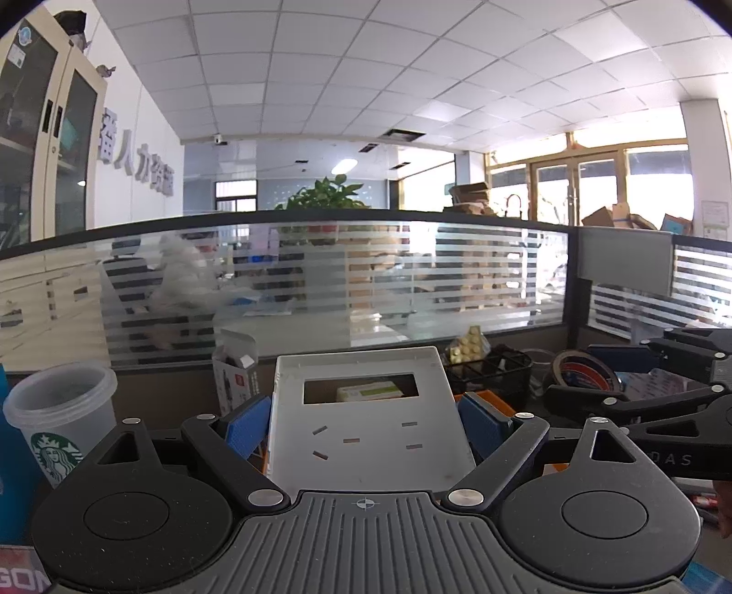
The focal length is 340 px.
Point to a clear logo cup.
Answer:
[60, 421]

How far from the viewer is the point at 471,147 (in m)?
4.91

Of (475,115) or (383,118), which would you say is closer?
(475,115)

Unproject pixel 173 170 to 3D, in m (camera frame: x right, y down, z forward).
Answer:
(-2.398, -1.785, 3.458)

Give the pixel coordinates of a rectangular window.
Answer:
[361, 390]

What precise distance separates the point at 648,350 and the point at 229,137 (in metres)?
5.02

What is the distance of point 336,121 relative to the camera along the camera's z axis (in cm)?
390.3

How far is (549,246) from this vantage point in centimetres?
62.0

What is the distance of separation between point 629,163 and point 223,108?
4720 millimetres

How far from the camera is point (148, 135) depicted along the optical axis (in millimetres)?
2414

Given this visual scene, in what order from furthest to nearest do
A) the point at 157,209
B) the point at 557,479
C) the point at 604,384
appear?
the point at 157,209
the point at 604,384
the point at 557,479

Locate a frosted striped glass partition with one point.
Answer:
(366,274)

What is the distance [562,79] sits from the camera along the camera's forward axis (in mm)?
2186

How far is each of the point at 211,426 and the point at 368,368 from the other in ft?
0.29

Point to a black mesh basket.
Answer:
(494, 375)

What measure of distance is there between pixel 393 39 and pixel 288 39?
31.01 inches

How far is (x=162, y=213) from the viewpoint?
124.87 inches

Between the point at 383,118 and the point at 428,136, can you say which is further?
the point at 428,136

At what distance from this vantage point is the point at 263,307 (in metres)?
0.48

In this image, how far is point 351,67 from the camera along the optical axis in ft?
8.01

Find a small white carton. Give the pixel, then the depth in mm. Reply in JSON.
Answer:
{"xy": [236, 370], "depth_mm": 417}

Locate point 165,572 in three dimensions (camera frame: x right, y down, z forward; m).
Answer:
(-0.031, 0.040, 0.034)
